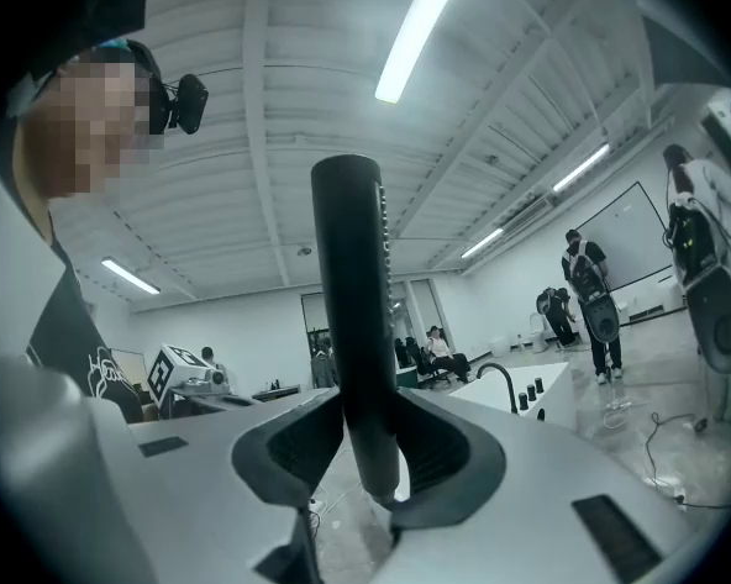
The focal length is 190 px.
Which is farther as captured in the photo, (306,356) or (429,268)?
(429,268)

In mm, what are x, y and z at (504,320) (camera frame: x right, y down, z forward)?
(3474, 701, 3944)

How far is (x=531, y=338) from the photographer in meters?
2.820

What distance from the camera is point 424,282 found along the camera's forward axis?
4659 millimetres

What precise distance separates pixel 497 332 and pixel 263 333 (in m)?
5.416

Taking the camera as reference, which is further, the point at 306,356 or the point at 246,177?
the point at 306,356

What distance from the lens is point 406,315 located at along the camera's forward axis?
14.019 ft

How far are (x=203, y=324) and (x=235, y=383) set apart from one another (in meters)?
1.240

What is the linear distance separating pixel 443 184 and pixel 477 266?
2968mm

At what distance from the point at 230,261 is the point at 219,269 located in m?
0.332

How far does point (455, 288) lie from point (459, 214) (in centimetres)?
239.4

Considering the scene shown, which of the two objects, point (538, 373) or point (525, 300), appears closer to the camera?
point (538, 373)

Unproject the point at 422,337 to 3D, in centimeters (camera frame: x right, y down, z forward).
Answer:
(129.0, 103.2, 400.2)

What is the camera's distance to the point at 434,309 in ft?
14.592

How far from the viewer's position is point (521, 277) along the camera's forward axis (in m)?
3.434

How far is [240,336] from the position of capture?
2.997 m

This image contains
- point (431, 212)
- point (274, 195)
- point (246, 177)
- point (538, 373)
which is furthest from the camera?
point (431, 212)

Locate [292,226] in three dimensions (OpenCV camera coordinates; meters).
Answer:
(-0.946, -0.841, 2.255)

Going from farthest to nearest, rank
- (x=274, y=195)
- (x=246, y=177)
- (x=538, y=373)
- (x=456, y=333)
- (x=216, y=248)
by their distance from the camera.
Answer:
(x=456, y=333) → (x=216, y=248) → (x=274, y=195) → (x=246, y=177) → (x=538, y=373)

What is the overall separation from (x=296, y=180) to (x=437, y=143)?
4.803 ft

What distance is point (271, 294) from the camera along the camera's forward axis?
3.447 metres

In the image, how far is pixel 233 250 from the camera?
2.287m

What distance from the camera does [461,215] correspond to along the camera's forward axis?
2.815 meters
